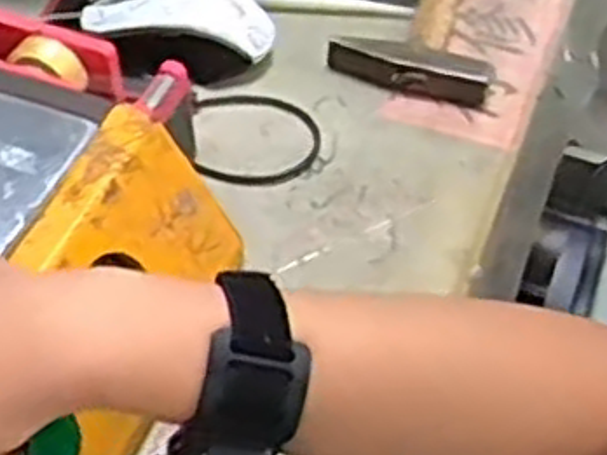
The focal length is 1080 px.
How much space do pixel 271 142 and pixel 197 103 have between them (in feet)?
0.175

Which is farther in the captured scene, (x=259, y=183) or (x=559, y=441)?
(x=259, y=183)

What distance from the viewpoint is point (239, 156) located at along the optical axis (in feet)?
2.007

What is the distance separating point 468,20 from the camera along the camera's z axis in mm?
680

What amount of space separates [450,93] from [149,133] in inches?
8.09

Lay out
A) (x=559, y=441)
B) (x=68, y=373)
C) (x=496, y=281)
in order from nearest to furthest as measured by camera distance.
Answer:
(x=68, y=373)
(x=559, y=441)
(x=496, y=281)

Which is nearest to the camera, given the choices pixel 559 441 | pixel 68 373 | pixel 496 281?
pixel 68 373

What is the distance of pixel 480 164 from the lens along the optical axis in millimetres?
594

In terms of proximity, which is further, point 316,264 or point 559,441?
point 316,264

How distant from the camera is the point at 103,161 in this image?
480 mm

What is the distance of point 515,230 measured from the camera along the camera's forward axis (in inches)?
22.89

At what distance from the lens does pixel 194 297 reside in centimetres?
38.7

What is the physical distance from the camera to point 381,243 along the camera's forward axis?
1.835 feet

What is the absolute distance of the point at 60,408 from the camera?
361 millimetres

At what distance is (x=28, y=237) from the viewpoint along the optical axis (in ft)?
1.477

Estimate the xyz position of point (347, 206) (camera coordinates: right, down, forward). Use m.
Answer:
(0.023, -0.011, 0.575)

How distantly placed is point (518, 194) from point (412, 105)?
0.264ft

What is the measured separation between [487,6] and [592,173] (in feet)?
0.617

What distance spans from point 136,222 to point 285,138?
0.154 meters

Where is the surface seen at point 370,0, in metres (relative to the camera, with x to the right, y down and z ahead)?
(0.042, -0.144, 0.677)

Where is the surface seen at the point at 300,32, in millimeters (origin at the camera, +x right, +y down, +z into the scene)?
(-2, -123, 671)

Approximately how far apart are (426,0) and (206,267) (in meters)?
0.252
